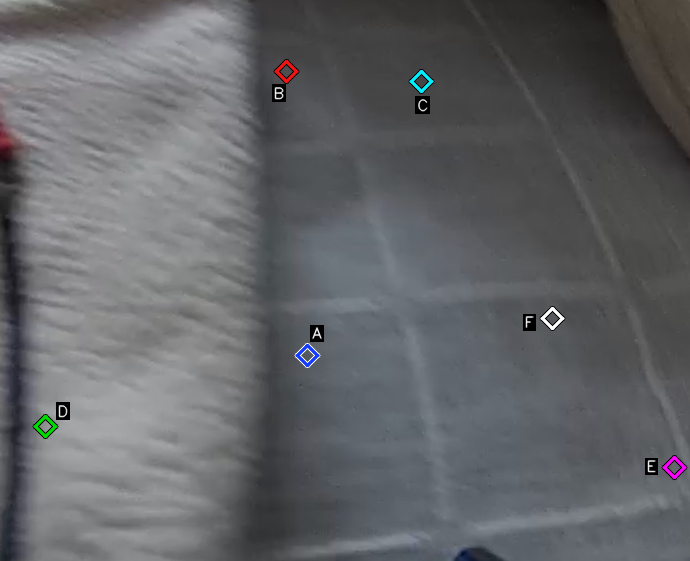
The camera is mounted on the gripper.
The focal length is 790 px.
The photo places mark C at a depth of 28.2 cm.
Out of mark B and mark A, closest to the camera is mark A.
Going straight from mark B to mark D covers 17.1 cm.
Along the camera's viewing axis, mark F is 21.7 cm out.
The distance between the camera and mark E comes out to 18.8 cm.
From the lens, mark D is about 15.8 cm away.
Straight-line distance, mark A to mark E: 10.2 cm.
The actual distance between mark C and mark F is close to 10.9 cm.
